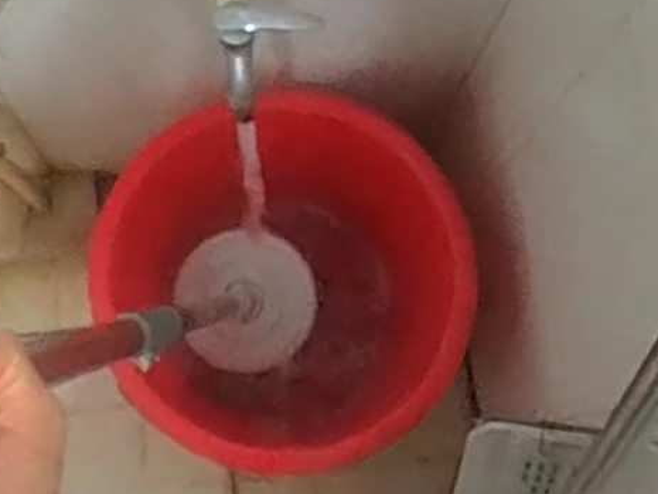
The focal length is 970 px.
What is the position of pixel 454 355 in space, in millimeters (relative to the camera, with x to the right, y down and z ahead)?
(114, 99, 903)

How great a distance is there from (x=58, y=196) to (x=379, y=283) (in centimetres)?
41.9

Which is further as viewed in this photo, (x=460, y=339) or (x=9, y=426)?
(x=460, y=339)

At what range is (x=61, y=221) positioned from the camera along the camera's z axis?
3.963 feet

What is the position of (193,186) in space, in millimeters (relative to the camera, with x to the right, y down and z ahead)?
(-140, -63, 992)

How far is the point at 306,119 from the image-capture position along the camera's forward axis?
0.891 m

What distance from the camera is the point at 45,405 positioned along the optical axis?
1.111 feet

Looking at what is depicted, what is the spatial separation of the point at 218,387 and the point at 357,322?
17.7 centimetres

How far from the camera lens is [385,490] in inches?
46.14

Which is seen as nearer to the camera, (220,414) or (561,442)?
(561,442)

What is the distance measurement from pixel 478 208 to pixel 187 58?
0.379m

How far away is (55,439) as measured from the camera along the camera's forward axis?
1.108 ft

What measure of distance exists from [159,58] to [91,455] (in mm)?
511

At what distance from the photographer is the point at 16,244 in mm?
1204

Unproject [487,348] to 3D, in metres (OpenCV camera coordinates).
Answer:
(0.187, 0.121, 1.181)

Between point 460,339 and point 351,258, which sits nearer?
point 460,339

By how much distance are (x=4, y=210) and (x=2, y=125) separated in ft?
0.749

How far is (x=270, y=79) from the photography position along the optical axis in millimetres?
1001

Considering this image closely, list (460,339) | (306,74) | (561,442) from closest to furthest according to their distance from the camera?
(561,442)
(460,339)
(306,74)

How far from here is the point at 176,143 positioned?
0.932m

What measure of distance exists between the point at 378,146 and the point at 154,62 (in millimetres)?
248

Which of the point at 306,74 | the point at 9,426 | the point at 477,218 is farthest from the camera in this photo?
the point at 477,218

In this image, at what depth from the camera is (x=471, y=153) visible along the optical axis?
111.2 cm
